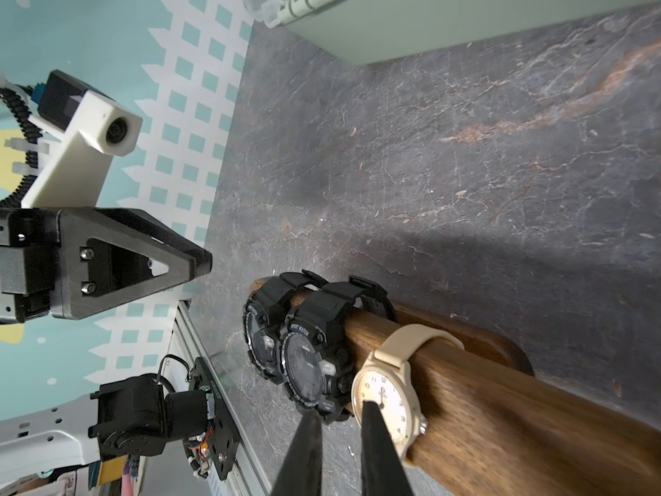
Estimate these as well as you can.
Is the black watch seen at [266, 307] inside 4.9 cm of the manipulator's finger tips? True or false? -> false
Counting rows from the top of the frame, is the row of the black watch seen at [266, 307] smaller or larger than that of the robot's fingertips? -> smaller
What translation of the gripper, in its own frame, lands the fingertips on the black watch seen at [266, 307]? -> left: 4.6 cm, down: 2.3 cm and forward: 9.8 cm
